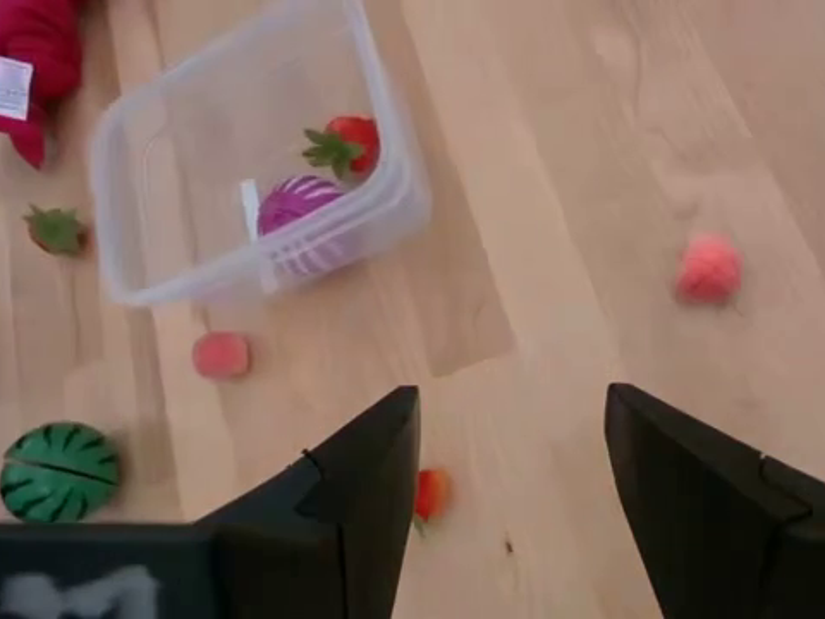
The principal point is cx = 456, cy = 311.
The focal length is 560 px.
1. How would the fingertips need to move, in meters along the camera axes x right, y up, z forward, to reach the watermelon ball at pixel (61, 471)? Give x, y, z.
[-0.246, -0.076, 0.217]
